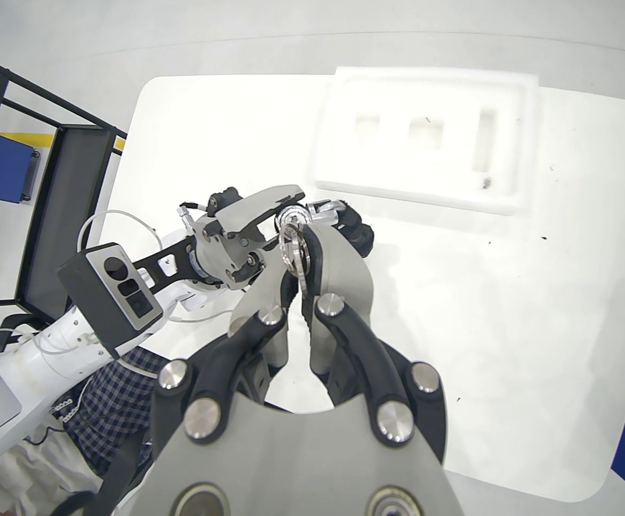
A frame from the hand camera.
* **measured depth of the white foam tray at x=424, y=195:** 384 millimeters
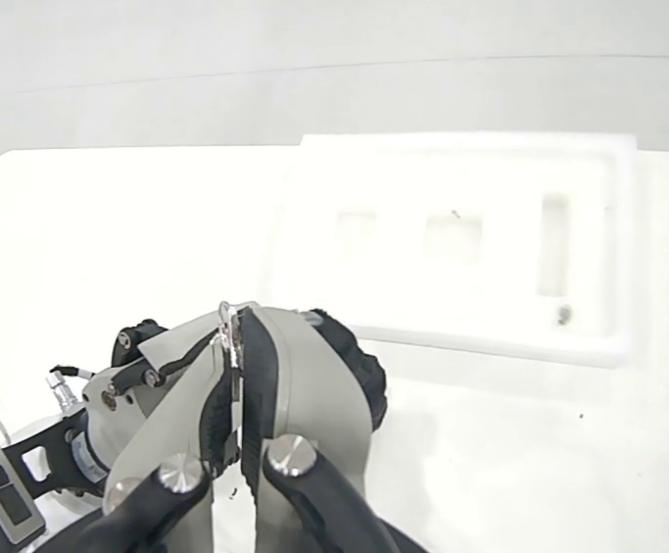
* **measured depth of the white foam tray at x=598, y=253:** 446 millimeters
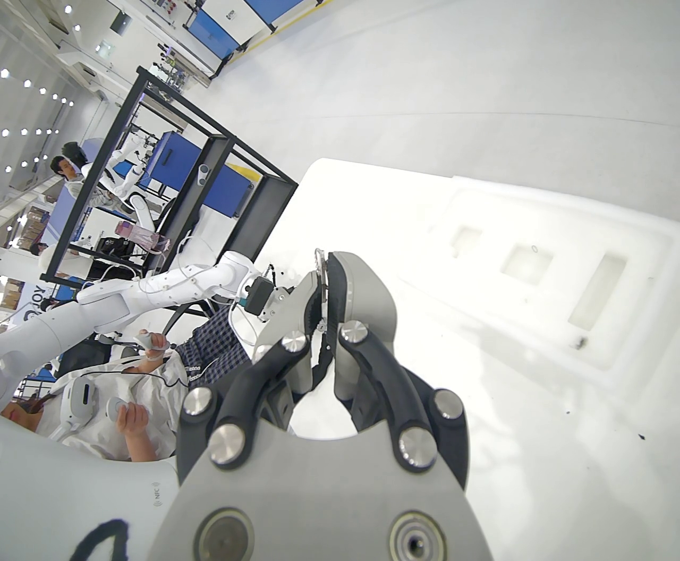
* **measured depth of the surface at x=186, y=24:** 4538 millimeters
